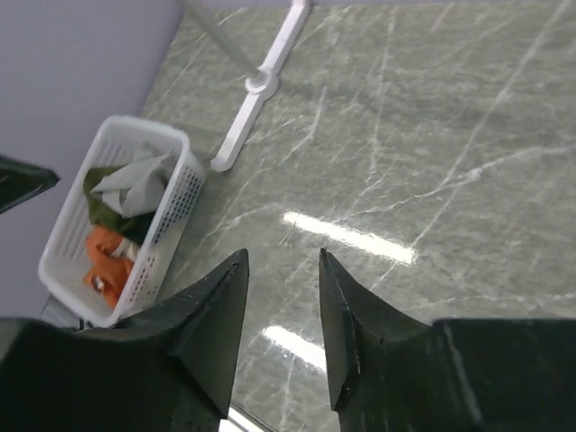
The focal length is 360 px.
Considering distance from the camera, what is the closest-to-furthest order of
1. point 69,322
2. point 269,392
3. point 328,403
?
point 328,403 → point 269,392 → point 69,322

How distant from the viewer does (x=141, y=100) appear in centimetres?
85.3

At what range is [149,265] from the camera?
0.60 meters

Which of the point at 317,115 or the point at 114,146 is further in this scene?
the point at 114,146

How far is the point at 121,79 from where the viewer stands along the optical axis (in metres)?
0.80

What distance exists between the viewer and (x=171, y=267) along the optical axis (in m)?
0.67

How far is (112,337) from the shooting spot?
0.06 meters

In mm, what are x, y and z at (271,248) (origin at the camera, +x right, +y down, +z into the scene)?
(-38, 57, 583)

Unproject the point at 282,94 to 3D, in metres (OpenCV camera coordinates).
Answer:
(-0.023, -0.224, 0.659)

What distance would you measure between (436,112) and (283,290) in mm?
352

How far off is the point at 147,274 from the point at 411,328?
0.61 m

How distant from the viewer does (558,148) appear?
0.44 metres

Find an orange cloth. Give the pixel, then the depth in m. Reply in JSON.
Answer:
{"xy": [105, 256], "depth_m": 0.596}

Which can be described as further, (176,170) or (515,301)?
(176,170)

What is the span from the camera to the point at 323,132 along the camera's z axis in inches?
23.49

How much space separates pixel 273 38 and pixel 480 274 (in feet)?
1.89

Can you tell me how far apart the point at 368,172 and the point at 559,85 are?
26.9 centimetres

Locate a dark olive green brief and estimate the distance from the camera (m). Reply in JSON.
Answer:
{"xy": [102, 208], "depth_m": 0.615}

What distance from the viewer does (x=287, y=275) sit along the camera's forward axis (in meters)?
0.56
